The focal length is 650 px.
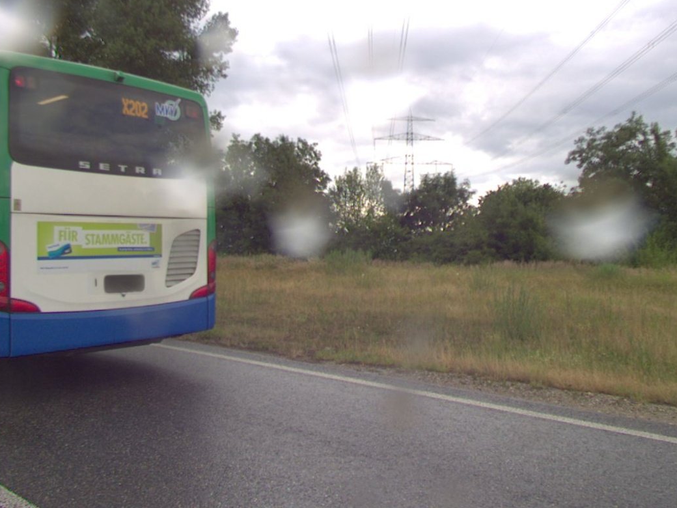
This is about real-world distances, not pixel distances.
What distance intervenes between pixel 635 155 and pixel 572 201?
6.11m

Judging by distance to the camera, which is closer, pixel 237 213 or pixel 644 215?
pixel 237 213

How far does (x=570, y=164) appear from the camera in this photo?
4071cm

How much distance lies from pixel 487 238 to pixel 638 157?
35.7 ft

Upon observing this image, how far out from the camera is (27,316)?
5.01 meters

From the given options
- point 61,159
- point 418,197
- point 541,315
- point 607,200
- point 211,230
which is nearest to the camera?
point 61,159

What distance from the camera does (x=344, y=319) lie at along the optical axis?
14595mm

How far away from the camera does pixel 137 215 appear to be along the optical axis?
5225 millimetres

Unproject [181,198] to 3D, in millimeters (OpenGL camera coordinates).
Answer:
(-1330, 458, -5545)

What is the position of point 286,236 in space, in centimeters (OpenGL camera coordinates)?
(-53, 17, -654)

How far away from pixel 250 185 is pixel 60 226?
6.14ft

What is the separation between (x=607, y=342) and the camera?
10893 mm

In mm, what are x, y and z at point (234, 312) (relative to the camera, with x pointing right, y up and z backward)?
(-956, -521, -6020)

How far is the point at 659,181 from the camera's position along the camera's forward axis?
40.3 meters

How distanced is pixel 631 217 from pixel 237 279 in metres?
39.9

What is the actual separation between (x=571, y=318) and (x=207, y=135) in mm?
11656

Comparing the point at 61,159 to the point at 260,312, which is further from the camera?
the point at 260,312

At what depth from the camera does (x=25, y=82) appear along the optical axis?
5848 mm

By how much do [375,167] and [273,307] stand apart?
45471mm

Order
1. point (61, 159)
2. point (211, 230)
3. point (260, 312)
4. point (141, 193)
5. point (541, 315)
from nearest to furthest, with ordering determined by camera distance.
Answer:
1. point (61, 159)
2. point (141, 193)
3. point (211, 230)
4. point (260, 312)
5. point (541, 315)

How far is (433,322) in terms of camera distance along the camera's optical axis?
14.1 meters

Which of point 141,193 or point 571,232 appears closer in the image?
point 141,193

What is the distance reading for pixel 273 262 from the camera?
21.1ft
